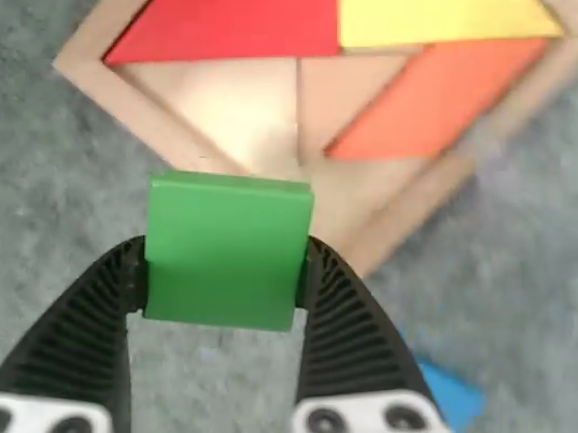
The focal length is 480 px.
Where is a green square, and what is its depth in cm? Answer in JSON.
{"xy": [227, 236], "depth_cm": 11.5}
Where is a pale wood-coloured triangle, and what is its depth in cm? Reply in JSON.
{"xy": [337, 86], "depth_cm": 15.2}
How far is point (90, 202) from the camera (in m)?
0.166
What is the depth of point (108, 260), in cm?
11.2
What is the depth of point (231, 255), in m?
0.116
